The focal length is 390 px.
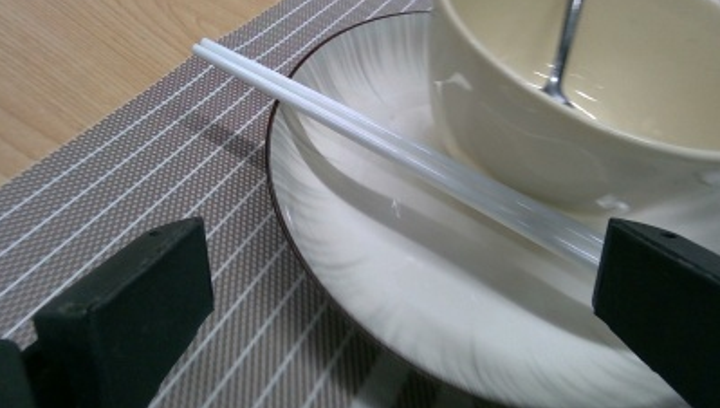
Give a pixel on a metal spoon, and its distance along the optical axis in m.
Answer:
(567, 46), 0.161 m

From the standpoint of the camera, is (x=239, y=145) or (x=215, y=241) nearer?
(x=215, y=241)

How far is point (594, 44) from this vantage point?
0.162 metres

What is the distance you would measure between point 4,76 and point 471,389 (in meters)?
0.229

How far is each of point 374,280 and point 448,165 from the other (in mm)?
47

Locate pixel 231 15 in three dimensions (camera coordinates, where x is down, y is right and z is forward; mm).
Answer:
(-107, -72, 223)

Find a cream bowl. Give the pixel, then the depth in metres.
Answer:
(616,91), 0.162 metres

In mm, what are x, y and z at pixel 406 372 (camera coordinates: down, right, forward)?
(56, 16, 128)

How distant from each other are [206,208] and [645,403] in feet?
0.507

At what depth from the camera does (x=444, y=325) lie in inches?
5.10

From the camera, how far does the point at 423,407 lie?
123mm

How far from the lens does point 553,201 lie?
12.7 cm

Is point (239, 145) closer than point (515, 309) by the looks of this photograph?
No

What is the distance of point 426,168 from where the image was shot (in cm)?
13.3

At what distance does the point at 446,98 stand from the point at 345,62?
64 millimetres

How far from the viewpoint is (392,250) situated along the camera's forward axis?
0.145 m

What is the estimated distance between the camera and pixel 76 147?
161mm

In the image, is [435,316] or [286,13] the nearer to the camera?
[435,316]

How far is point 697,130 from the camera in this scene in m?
0.138
